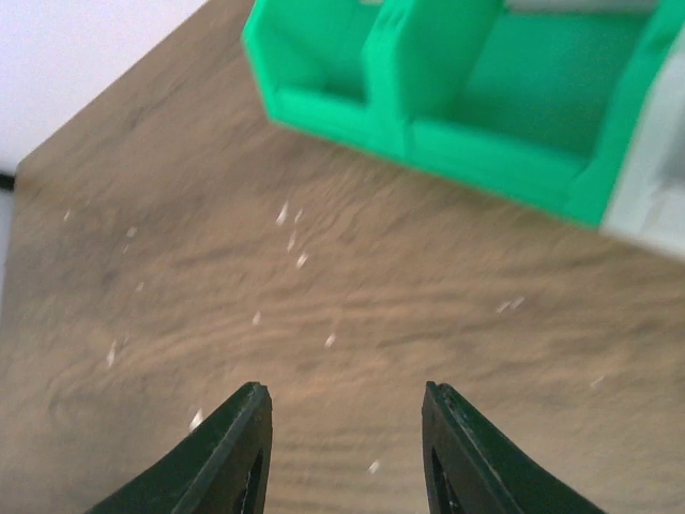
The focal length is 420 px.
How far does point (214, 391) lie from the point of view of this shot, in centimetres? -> 35.4
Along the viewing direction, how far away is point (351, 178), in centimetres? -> 30.7
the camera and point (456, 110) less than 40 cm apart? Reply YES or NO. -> YES
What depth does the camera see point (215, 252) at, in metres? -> 0.383
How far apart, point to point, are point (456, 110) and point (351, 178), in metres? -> 0.086
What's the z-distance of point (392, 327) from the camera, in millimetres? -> 269
